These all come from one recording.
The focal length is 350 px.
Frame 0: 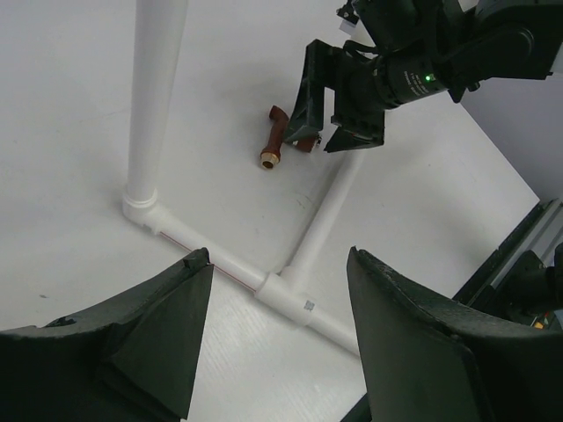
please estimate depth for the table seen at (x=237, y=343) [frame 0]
36.6 centimeters

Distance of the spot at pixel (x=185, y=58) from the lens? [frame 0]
49.9 centimeters

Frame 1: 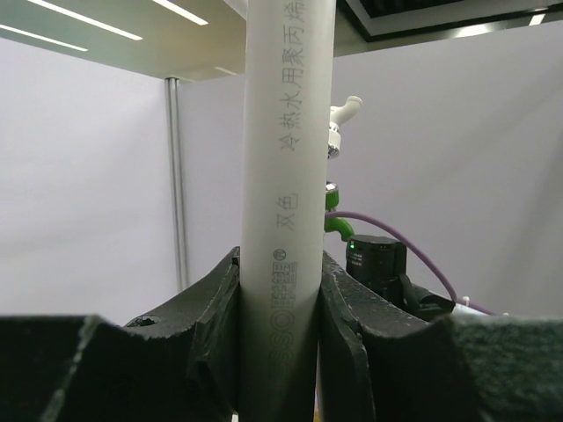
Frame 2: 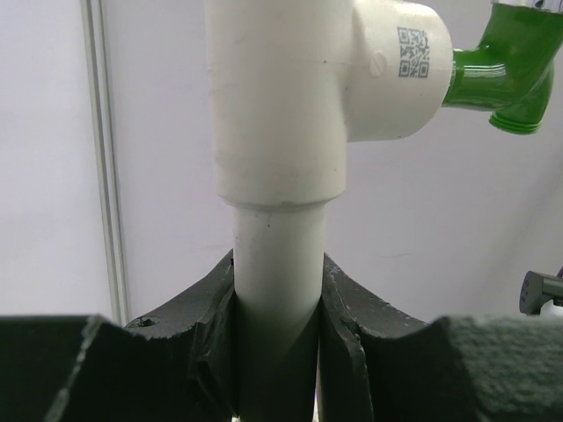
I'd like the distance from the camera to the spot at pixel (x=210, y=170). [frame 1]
99.8 centimeters

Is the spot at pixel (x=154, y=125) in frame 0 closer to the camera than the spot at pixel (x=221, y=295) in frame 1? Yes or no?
No

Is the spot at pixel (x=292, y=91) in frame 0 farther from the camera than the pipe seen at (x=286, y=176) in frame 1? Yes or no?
Yes

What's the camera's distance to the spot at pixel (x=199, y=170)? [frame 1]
101.6 centimeters

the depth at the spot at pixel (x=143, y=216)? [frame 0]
35.5 centimeters

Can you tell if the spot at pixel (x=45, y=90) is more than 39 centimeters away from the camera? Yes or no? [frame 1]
Yes

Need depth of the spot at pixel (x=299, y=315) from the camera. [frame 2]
9.8 centimeters

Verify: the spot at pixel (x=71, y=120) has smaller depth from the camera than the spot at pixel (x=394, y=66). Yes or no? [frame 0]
No

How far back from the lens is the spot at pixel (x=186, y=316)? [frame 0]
11.1 centimeters

